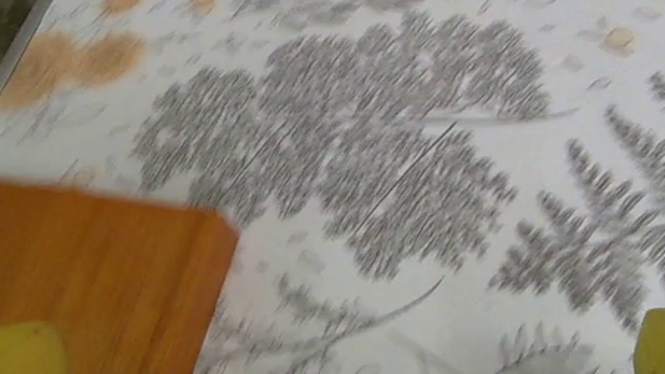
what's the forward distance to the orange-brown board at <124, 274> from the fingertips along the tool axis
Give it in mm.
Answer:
72 mm
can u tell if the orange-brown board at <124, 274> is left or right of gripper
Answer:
Left
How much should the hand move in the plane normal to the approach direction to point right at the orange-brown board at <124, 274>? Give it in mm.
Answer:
69 mm left, then 45 mm down
